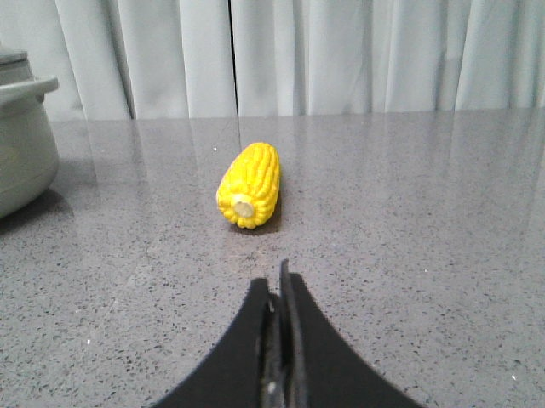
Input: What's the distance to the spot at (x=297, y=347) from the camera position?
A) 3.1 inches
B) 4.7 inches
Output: A
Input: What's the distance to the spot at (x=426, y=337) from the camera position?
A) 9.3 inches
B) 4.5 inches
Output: A
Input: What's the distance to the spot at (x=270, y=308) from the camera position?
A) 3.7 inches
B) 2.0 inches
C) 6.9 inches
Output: A
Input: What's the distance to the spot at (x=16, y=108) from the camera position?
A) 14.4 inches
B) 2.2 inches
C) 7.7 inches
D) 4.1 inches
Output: A
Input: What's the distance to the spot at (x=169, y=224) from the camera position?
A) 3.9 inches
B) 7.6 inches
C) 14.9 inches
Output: C
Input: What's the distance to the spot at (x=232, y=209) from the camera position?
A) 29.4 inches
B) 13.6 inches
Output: B
